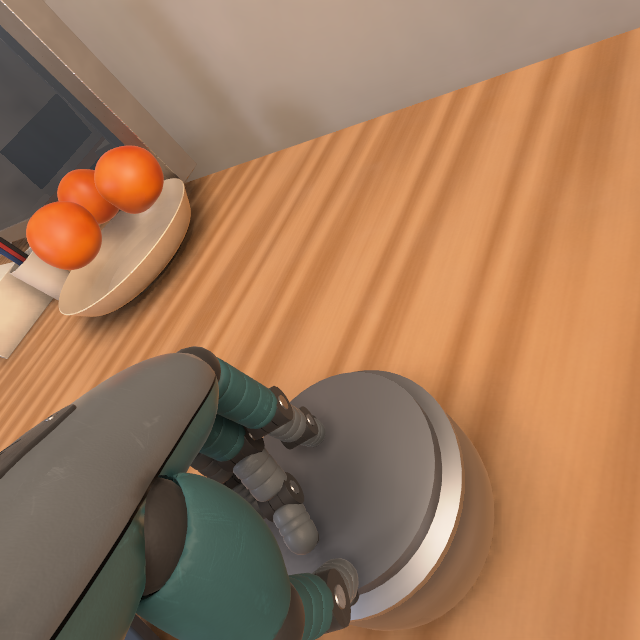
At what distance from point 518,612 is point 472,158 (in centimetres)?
33.3

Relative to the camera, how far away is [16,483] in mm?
76

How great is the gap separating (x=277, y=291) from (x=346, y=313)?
0.102 m

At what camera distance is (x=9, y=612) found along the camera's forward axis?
59mm

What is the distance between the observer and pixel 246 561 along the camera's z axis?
0.094m

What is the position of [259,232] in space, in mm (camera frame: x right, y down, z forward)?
(-73, -106, 531)

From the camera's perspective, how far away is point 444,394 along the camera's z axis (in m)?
0.271

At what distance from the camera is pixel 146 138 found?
65.8cm

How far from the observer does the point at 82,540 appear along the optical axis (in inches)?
2.79

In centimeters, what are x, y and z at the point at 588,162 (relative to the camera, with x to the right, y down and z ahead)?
(18.9, -11.1, 30.9)

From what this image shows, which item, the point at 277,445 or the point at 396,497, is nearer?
the point at 396,497

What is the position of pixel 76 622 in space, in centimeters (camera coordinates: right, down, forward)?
(-3.6, 4.4, 6.5)

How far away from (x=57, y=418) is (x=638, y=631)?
21.7 centimetres

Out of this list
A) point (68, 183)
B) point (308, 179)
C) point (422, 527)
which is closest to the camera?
point (422, 527)

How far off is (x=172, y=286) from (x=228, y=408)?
1.543 ft

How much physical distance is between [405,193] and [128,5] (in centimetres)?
56.1

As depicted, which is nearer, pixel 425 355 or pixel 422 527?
pixel 422 527

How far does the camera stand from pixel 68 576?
66 mm

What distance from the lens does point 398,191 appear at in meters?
0.417

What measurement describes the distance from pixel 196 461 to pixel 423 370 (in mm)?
161

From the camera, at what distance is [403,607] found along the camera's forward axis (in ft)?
0.592

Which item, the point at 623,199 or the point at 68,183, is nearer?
the point at 623,199

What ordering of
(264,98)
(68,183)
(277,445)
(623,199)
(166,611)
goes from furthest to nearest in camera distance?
(264,98) → (68,183) → (623,199) → (277,445) → (166,611)
